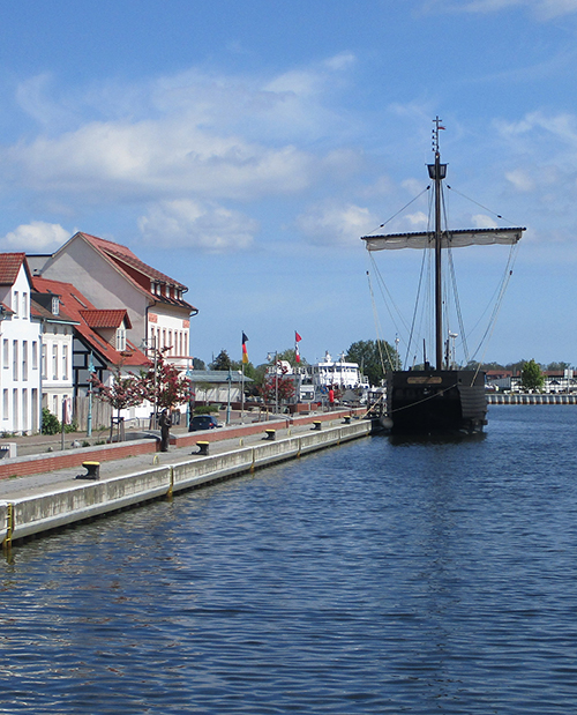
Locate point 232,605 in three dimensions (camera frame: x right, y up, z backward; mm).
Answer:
(-955, -4233, -17094)

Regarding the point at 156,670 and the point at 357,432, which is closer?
the point at 156,670

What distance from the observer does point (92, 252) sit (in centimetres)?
7112

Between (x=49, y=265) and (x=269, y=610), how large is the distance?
5740 cm

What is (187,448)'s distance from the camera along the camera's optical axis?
42.2 metres

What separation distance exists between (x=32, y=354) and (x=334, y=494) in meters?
21.6

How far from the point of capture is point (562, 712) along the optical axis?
12.1 metres

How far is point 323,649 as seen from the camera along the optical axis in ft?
47.7

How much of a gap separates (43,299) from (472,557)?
37.3 meters

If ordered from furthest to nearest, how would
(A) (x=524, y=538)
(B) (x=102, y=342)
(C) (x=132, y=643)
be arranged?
(B) (x=102, y=342) > (A) (x=524, y=538) > (C) (x=132, y=643)

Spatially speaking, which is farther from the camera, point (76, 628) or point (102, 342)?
point (102, 342)

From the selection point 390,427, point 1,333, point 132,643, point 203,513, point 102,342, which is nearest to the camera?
point 132,643

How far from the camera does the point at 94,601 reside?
17312 mm

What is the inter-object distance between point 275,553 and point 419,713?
10405 millimetres

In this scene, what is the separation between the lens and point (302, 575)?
19797mm

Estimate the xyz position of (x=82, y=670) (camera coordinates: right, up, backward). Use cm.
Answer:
(-278, -422, -1351)

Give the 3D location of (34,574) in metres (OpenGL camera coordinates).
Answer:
(-4.90, -4.18, -19.31)

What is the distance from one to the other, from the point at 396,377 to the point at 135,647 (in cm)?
5488

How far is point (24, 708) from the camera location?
12.0 meters

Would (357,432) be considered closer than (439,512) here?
No

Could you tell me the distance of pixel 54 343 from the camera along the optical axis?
5422cm

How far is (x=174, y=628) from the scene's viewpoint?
15680 millimetres

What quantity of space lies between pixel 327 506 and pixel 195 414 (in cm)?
4425
